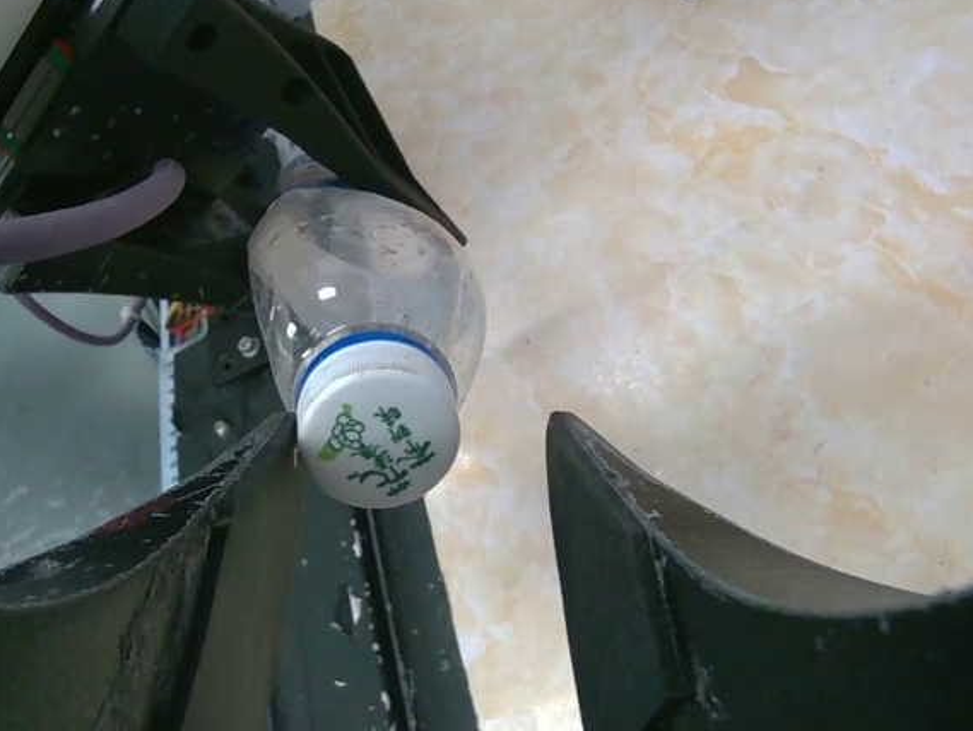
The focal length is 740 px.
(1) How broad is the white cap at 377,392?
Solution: 1.2 inches
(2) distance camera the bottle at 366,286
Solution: 7.0 inches
